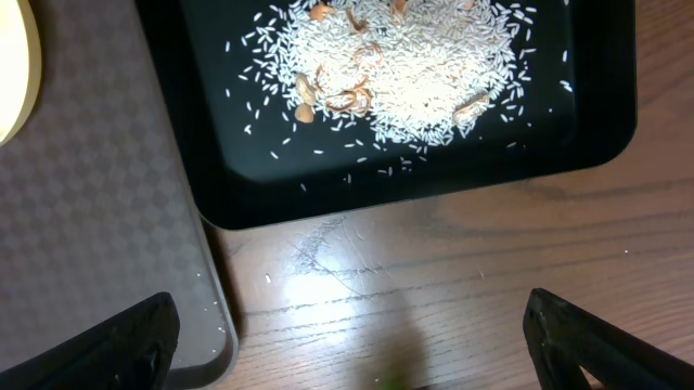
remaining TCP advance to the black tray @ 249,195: 16.7 centimeters
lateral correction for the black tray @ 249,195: Left
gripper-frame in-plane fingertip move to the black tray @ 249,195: Left by 7.1 centimeters / down by 4.0 centimeters
